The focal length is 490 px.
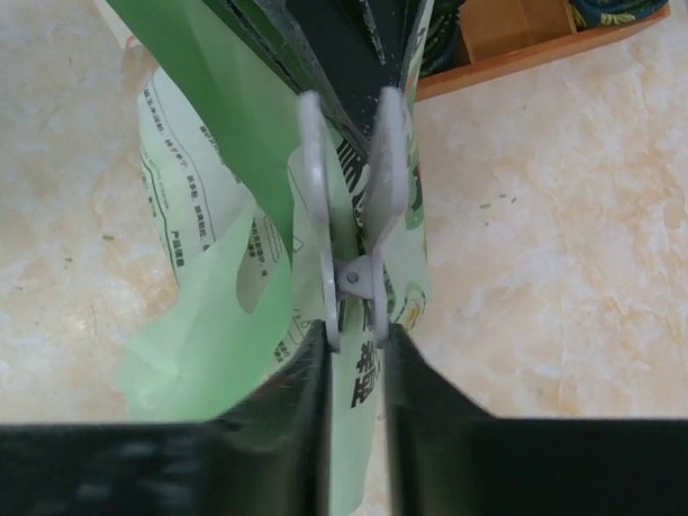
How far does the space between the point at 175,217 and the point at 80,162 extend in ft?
0.427

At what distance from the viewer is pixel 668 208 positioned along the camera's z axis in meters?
0.409

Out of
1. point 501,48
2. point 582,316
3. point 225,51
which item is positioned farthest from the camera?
point 582,316

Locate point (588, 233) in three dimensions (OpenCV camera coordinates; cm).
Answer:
(20.6, -2.1, 39.4)

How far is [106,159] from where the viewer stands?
329mm

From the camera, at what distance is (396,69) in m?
0.150

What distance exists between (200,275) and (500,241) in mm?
243

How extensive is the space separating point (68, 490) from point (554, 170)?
413 millimetres

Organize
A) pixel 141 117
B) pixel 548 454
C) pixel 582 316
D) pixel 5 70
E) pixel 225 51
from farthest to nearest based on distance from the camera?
pixel 582 316 → pixel 5 70 → pixel 141 117 → pixel 225 51 → pixel 548 454

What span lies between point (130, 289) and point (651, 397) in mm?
434

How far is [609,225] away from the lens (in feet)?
1.306

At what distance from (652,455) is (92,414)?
0.363 metres

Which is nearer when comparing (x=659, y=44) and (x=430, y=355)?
(x=430, y=355)

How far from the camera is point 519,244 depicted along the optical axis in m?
0.383

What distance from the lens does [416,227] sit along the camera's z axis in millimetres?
269

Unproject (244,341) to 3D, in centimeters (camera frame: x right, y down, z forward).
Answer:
(-4.5, 3.8, 22.7)

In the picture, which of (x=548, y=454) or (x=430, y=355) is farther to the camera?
(x=430, y=355)

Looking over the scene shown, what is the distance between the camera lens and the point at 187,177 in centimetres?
23.6

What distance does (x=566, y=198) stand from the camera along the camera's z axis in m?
0.390

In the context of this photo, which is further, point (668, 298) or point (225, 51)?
point (668, 298)

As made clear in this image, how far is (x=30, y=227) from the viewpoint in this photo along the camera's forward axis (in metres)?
0.322

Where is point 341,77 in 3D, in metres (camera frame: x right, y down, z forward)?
(-0.001, -0.052, 0.140)

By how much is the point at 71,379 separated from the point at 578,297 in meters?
0.383
